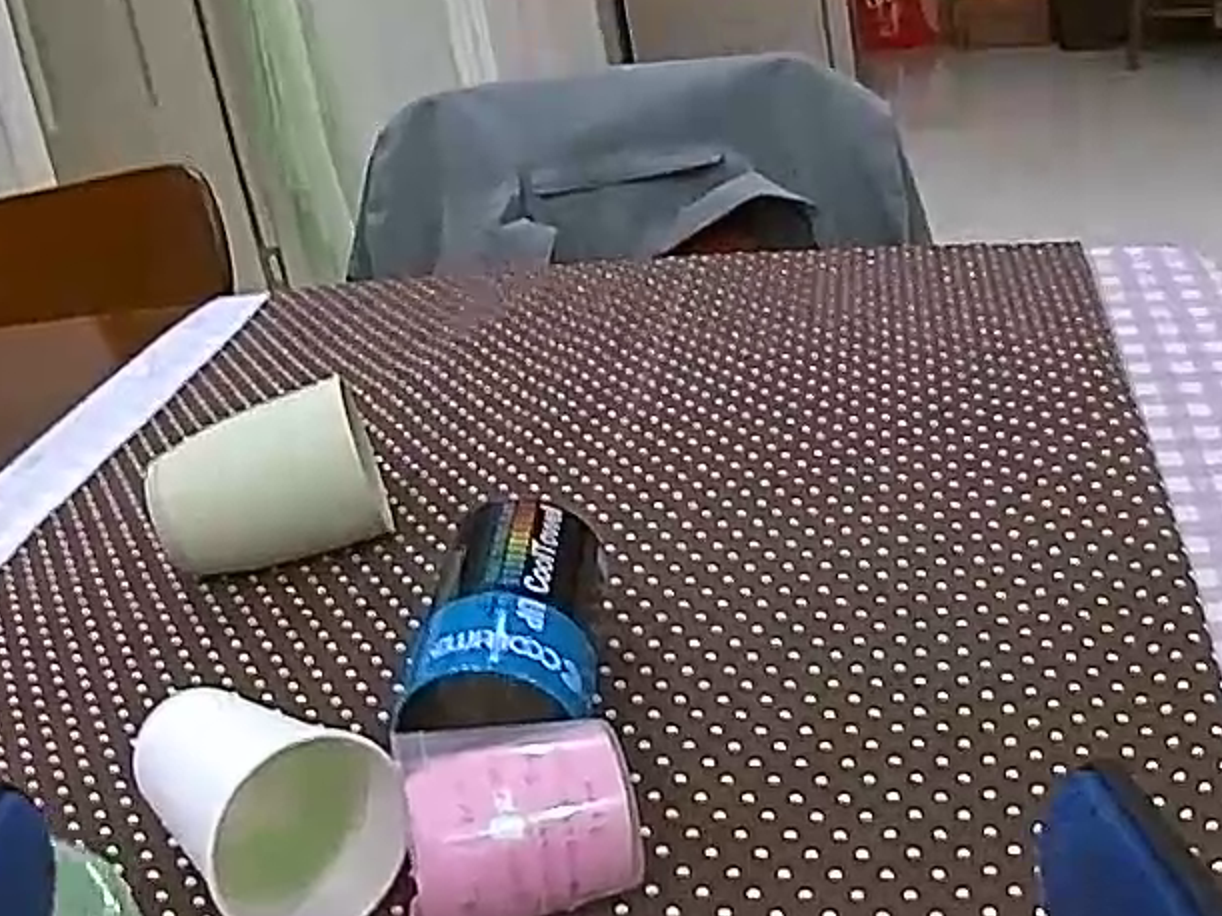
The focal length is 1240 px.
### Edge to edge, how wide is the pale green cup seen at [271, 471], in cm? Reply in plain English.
For the pale green cup seen at [271, 471], the width is 7.5 cm.

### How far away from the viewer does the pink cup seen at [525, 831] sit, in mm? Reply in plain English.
From the viewpoint of this photo, the pink cup seen at [525, 831] is 341 mm away.

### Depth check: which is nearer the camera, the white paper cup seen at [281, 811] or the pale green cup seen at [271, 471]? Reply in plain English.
Between the white paper cup seen at [281, 811] and the pale green cup seen at [271, 471], the one more in the foreground is the white paper cup.

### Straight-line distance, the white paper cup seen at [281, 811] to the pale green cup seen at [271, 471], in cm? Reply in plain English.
The distance separating the white paper cup seen at [281, 811] and the pale green cup seen at [271, 471] is roughly 20.7 cm.

